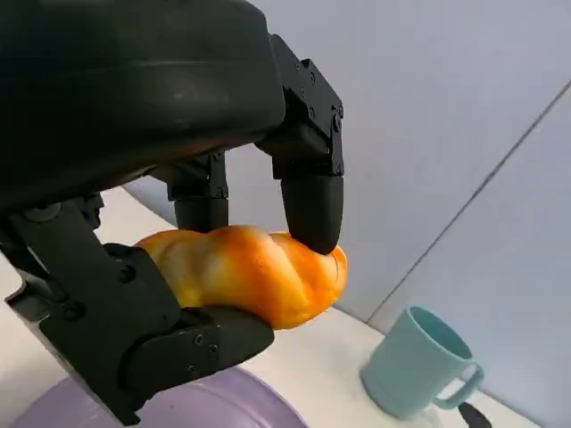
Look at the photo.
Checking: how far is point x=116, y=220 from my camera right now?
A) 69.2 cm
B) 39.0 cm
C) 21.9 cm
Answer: B
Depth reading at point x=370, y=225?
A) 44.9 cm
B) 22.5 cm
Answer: A
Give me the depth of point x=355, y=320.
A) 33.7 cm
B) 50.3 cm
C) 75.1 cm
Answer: B
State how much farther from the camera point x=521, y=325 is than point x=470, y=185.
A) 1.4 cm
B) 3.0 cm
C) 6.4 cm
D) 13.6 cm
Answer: C
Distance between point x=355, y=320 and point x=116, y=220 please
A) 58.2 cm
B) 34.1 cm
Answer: B
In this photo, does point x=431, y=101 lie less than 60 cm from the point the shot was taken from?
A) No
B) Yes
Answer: B
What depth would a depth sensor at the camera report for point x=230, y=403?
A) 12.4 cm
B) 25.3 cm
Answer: B
